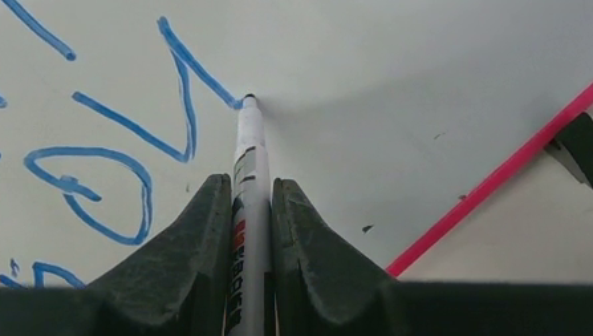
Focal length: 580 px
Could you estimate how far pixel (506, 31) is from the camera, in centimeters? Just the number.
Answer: 18.8
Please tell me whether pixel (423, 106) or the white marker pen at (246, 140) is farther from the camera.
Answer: pixel (423, 106)
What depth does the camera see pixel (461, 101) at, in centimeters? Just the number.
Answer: 19.6
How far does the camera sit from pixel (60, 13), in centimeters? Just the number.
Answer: 16.5
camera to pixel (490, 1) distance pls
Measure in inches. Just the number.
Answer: 7.2
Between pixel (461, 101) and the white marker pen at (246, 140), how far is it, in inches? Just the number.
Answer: 3.1
